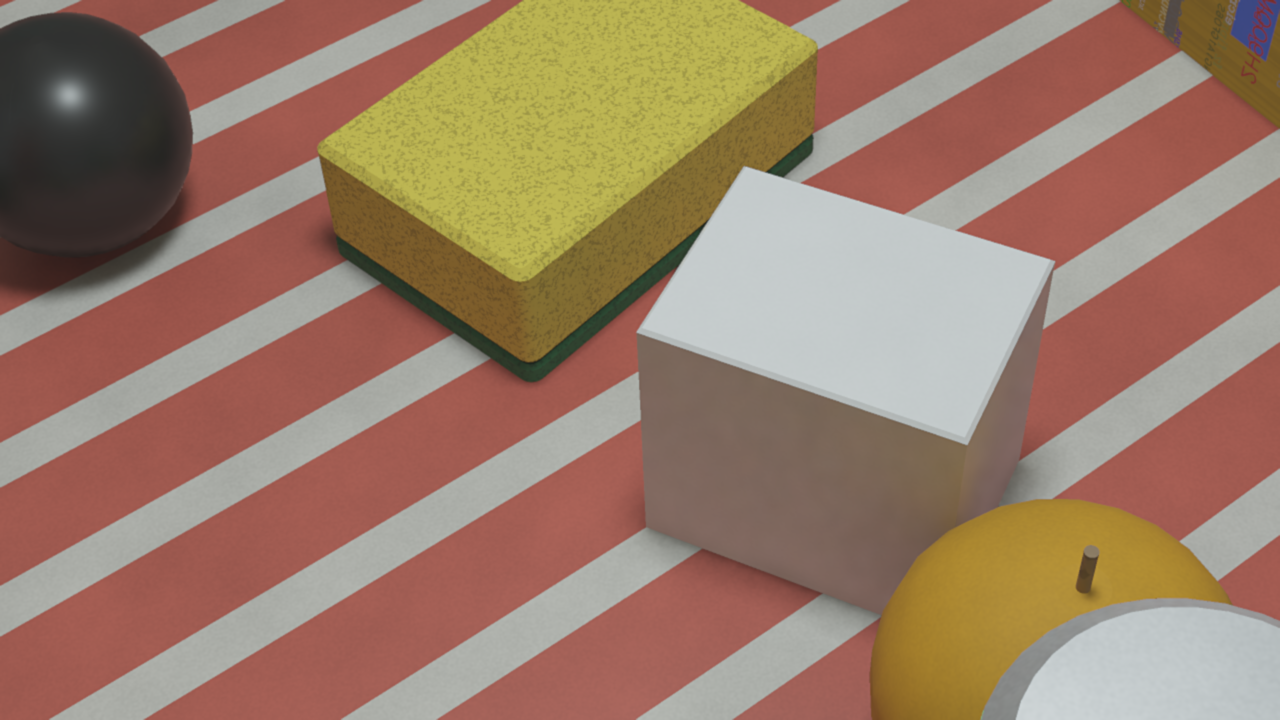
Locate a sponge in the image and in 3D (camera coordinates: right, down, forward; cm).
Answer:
(565, 163), at (-1.7, -4.4, 43.5)

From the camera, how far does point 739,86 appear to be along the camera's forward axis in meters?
0.45

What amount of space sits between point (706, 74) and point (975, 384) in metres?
0.13

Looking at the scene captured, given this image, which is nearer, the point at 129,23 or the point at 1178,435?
the point at 1178,435

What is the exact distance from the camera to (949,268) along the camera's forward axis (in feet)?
1.23

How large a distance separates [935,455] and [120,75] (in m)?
0.21

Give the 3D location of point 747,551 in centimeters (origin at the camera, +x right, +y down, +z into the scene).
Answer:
(2.2, 3.9, 40.1)

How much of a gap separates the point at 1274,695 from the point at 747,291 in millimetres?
161

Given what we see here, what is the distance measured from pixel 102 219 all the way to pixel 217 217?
0.134 feet

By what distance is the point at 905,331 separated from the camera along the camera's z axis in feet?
1.19

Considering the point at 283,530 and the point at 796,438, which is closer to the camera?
the point at 796,438

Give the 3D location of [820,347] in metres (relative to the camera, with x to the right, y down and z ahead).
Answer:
(0.033, -0.002, 0.361)

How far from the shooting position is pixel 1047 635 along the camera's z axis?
0.24 metres

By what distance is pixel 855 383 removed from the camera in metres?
0.35

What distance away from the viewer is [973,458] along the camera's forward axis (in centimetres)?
35.8

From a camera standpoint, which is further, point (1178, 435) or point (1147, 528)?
point (1178, 435)

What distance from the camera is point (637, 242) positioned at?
0.44 metres

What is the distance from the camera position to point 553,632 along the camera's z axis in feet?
1.30
